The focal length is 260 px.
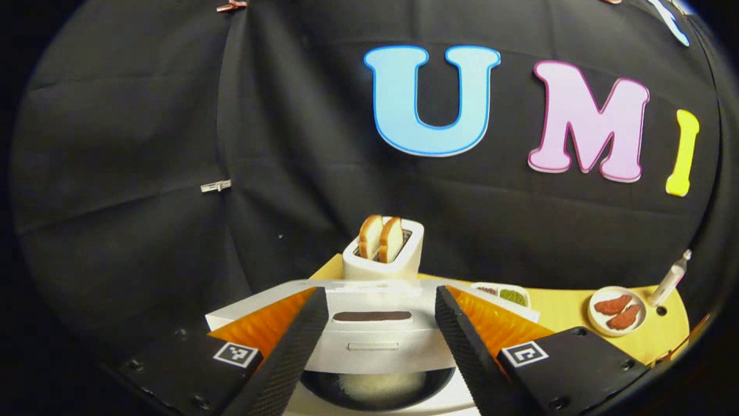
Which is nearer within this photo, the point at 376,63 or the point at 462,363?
the point at 462,363

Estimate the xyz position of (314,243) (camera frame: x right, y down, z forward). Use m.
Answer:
(-0.171, 0.127, 0.765)

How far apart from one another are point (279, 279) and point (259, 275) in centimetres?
7.6

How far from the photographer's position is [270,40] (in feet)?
1.803

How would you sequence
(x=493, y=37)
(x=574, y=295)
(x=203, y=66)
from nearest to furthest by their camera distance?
1. (x=493, y=37)
2. (x=574, y=295)
3. (x=203, y=66)

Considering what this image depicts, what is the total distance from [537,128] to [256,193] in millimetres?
822

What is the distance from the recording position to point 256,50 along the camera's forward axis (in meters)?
0.573

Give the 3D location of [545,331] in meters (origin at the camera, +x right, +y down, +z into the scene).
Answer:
(0.079, 0.068, 0.081)

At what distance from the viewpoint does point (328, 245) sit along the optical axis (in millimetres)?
754

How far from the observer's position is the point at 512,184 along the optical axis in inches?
20.61

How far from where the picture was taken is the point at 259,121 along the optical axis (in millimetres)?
661

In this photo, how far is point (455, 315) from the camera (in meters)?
0.118

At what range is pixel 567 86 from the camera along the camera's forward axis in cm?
37.8

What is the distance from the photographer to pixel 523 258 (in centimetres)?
57.7

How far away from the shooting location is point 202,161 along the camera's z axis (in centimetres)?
64.5

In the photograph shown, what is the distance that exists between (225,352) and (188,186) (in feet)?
2.451

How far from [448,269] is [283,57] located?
2.716 ft

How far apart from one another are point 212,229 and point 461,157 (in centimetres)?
77.9

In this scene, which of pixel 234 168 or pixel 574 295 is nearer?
pixel 574 295

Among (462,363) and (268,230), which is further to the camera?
(268,230)

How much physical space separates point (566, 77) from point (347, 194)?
662mm

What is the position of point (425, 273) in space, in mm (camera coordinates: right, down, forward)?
(156, 215, 681)

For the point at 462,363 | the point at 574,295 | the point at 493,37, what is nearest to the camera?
the point at 462,363
